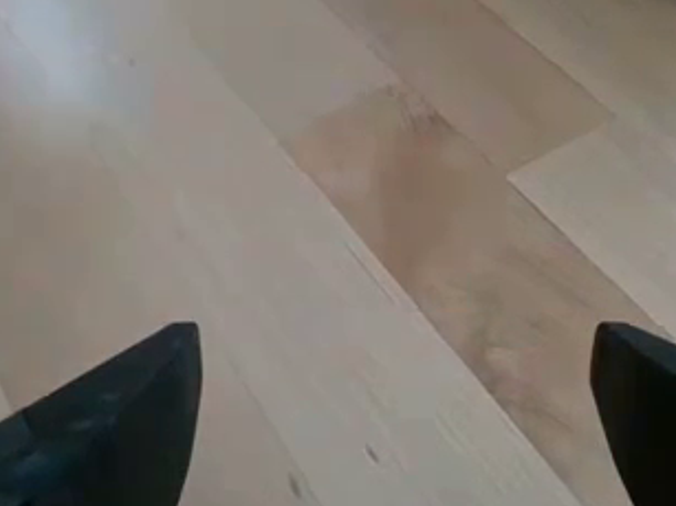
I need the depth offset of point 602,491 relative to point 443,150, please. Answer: about -2.3 inches
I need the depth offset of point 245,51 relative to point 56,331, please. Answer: about 2.5 inches
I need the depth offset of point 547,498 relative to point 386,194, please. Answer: about -1.9 inches
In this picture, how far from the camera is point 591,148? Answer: about 8.6 inches
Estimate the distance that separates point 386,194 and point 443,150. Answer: about 1.0 inches
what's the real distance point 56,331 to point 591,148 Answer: about 6.4 inches
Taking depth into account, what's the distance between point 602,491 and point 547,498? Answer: about 0.5 inches
